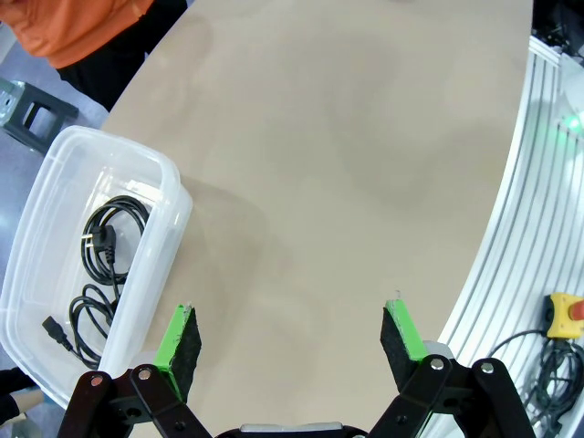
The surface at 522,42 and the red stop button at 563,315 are 49.5 cm apart.
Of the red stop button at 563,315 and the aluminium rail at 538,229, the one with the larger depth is the aluminium rail.
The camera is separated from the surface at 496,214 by 52.5 cm.
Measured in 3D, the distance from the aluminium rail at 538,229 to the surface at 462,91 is 31.8 cm.
